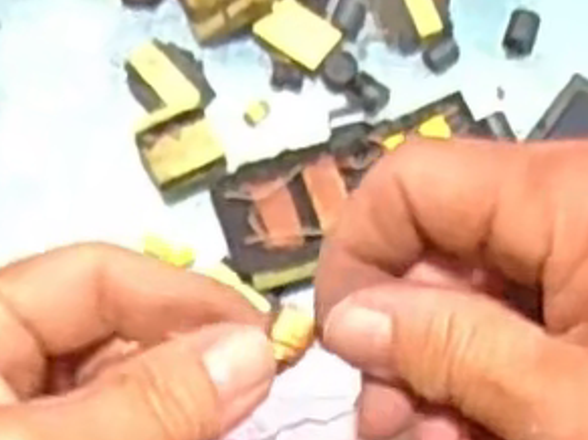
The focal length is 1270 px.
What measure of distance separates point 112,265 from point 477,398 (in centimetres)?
8.1

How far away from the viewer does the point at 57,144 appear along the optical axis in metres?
0.51

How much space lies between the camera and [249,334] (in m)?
0.26

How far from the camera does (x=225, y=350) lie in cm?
25.8

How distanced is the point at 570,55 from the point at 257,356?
0.931 ft

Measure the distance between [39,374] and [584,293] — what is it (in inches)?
4.44

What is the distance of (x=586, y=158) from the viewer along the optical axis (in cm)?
23.7

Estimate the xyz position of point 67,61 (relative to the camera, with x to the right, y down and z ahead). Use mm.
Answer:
(-91, -64, 519)

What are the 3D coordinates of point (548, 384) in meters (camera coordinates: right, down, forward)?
(0.047, 0.030, 0.231)

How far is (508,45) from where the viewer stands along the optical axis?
0.50 metres

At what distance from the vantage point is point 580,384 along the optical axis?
227 mm

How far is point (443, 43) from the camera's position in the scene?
50.2 centimetres

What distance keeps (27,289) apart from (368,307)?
0.07 meters

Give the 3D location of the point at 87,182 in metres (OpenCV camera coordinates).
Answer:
(-0.080, -0.015, 0.502)

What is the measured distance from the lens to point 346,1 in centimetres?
51.2

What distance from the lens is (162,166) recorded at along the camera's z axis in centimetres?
47.9

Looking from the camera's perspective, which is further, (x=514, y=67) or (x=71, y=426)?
(x=514, y=67)

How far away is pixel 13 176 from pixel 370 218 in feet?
0.90

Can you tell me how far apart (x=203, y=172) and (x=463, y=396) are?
0.25 metres
